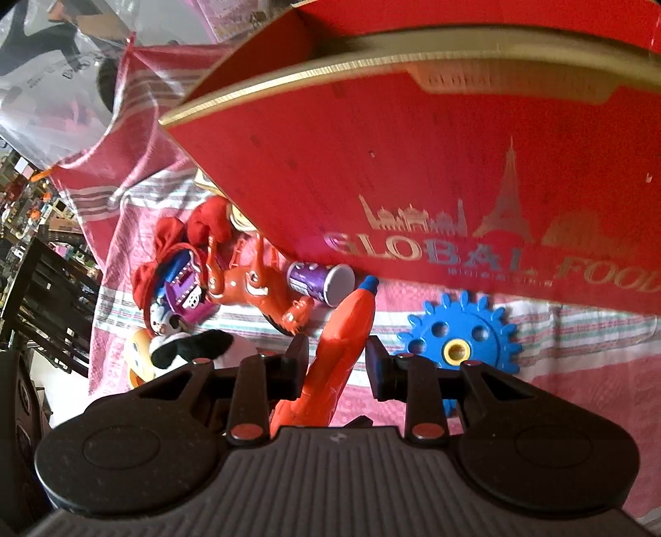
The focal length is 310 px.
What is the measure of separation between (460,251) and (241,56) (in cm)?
29.0

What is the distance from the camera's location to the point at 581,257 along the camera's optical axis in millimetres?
186

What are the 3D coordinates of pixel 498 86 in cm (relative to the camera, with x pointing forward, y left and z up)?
(10.4, -6.9, 8.0)

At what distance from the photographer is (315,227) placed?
0.292 meters

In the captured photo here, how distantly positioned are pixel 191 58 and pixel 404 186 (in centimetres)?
49.4

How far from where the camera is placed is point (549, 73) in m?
0.086

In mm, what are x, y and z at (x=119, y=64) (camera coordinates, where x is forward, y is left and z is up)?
(361, 406, 377)

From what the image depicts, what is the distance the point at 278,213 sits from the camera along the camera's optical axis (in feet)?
0.943

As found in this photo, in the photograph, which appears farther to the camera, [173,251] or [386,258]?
[173,251]

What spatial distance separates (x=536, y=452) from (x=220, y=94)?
22.5 centimetres

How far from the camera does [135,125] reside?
1.447ft

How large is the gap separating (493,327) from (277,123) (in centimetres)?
25.9

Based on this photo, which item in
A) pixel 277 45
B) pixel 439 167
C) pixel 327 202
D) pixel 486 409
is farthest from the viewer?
pixel 277 45

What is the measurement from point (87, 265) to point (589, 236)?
316.4 centimetres

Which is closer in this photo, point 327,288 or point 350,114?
point 350,114

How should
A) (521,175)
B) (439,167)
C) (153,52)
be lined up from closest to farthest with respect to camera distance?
(521,175) → (439,167) → (153,52)

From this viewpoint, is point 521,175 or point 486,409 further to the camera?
point 521,175

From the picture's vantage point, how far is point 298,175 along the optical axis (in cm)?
22.4

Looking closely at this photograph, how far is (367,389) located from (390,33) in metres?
0.422

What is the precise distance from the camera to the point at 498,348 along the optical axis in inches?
10.26

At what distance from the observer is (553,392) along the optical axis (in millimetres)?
221

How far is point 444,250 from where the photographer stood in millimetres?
255

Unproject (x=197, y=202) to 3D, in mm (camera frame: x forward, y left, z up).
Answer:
(528, 267, 126)
